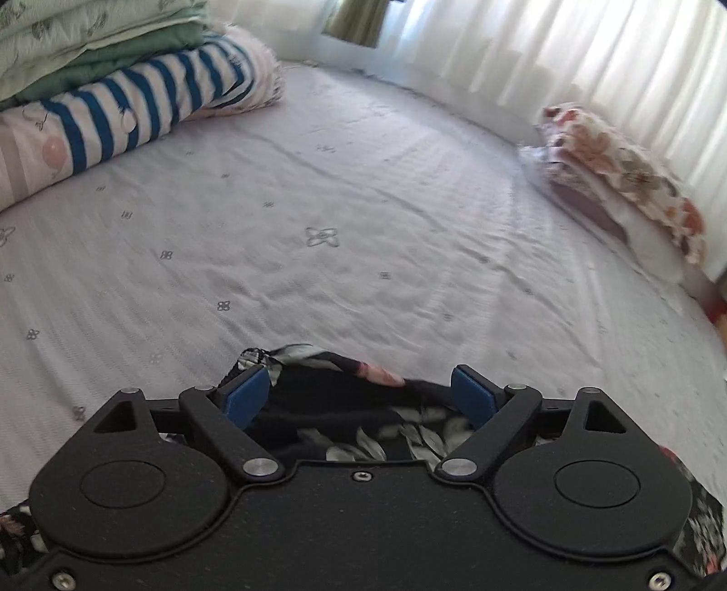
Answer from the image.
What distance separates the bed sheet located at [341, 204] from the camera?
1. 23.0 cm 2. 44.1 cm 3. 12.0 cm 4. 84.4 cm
2
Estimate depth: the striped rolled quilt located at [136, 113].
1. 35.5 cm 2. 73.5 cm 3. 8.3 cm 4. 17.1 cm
1
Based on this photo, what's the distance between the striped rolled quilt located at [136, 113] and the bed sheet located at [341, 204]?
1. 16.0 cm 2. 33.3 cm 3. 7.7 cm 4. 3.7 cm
2
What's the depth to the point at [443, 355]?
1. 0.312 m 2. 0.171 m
1
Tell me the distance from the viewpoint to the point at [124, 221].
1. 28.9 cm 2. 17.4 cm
1
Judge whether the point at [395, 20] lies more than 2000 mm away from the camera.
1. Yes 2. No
2
